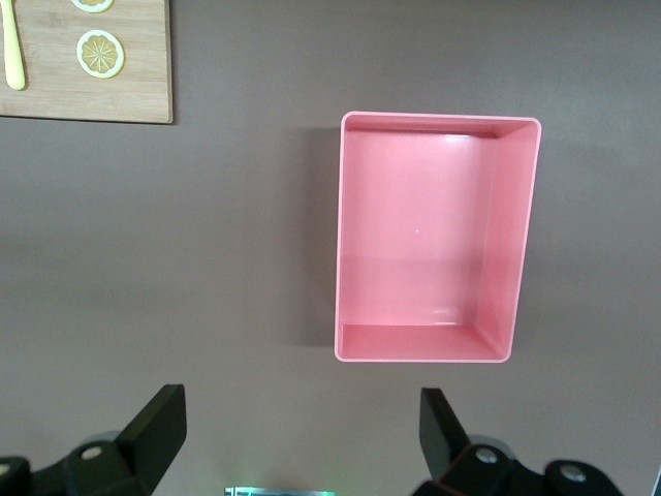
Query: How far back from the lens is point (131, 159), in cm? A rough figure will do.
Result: approx. 57 cm
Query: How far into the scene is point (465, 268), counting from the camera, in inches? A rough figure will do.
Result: approx. 24 in
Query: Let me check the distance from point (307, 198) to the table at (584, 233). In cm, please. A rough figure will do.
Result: approx. 42 cm
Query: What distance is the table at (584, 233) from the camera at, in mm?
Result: approx. 606 mm
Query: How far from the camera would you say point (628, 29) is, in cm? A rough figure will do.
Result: approx. 54 cm
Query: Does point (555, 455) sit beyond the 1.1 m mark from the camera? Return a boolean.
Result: false
